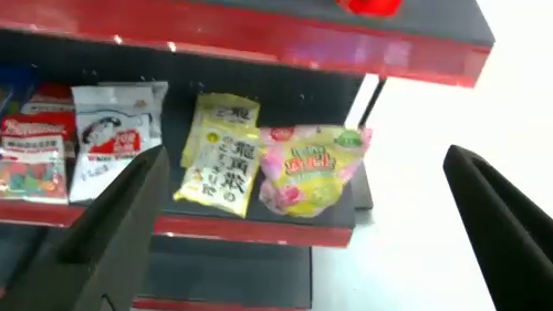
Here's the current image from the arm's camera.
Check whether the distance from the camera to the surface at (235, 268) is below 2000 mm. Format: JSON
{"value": true}
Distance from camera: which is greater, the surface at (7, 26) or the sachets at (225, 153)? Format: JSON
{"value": "sachets at (225, 153)"}
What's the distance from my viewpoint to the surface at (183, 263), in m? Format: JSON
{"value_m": 0.988}
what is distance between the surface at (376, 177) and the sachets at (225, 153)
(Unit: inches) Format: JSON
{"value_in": 34.3}
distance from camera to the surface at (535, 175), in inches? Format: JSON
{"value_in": 62.2}
